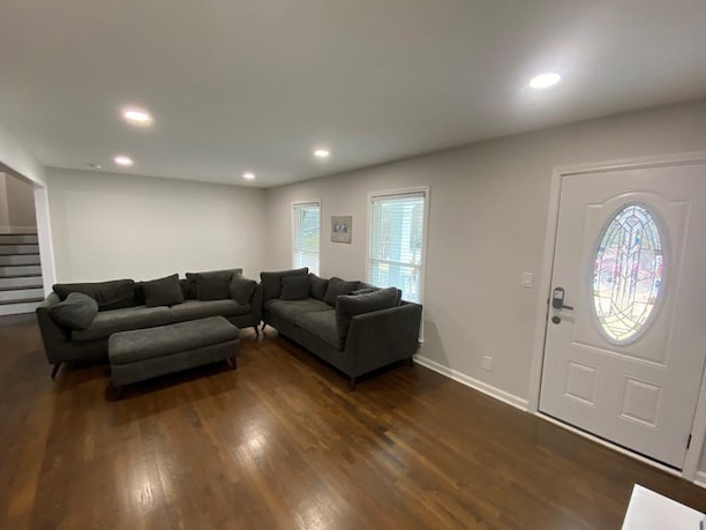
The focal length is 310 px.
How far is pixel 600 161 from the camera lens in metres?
2.25

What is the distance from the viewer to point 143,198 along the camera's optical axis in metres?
5.27

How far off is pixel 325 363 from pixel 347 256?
1.63m

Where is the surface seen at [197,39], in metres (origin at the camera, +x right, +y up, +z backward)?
(-0.71, 1.02, -1.39)

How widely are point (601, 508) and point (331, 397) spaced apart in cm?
197

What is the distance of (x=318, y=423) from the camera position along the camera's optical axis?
247 centimetres

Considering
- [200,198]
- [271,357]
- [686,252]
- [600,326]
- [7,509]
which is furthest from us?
[200,198]

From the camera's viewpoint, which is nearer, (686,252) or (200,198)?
(686,252)

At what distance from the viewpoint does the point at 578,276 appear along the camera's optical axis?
7.84 feet

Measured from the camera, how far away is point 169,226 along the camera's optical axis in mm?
5566

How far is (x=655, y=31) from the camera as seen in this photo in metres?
1.29

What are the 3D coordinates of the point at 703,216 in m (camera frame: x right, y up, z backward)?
(2.13, 0.29, -1.90)

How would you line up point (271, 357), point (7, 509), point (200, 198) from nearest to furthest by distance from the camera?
point (7, 509) < point (271, 357) < point (200, 198)

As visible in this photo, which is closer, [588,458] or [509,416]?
[588,458]

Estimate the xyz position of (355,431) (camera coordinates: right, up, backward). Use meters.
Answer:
(0.02, -1.30, -2.38)

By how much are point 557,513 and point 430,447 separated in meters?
0.77

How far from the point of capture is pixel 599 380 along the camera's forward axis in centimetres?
234

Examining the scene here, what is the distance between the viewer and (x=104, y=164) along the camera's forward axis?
13.9 feet

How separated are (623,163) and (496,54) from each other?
4.57 feet

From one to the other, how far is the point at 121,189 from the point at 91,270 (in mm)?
1424

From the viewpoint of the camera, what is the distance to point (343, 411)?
264cm

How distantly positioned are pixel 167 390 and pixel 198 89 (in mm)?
2634

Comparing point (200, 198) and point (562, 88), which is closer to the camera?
point (562, 88)
